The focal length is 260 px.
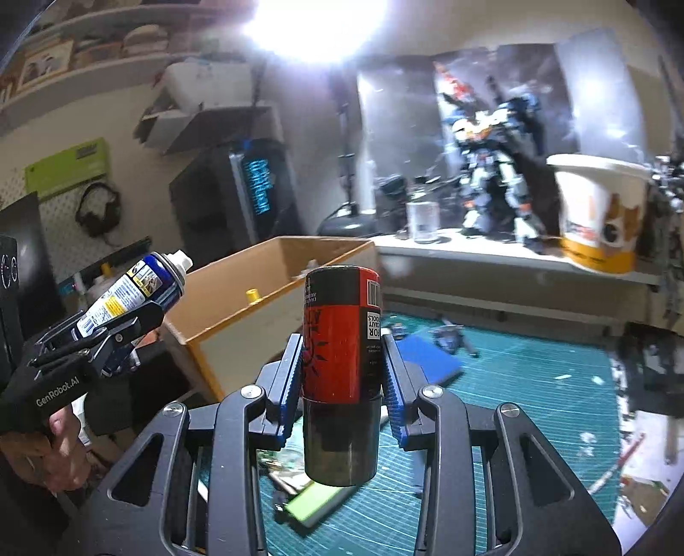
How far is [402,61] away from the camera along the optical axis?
0.404 meters

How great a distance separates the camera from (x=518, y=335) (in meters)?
0.364

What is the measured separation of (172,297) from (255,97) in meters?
0.719

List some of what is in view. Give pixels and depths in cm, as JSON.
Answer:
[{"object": "red-and-black can", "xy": [340, 341], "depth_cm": 8.5}]

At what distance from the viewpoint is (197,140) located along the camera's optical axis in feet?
2.417

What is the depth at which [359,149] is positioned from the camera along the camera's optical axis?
51.7 cm

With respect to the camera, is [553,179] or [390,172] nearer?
[553,179]

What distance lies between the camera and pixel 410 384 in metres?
0.079

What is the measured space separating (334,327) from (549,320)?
46.5 centimetres

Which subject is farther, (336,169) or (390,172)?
(336,169)

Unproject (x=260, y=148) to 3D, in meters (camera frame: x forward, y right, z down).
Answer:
(0.560, -0.192, -0.305)

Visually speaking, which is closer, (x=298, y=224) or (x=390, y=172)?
(x=390, y=172)

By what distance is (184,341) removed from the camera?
21.5 cm

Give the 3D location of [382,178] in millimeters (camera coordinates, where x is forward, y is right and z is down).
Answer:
(472, 81, -184)

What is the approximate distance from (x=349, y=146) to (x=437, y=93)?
22.7cm

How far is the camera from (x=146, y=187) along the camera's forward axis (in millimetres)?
772

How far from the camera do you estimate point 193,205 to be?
69.1 centimetres

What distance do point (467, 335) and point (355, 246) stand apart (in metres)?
0.253
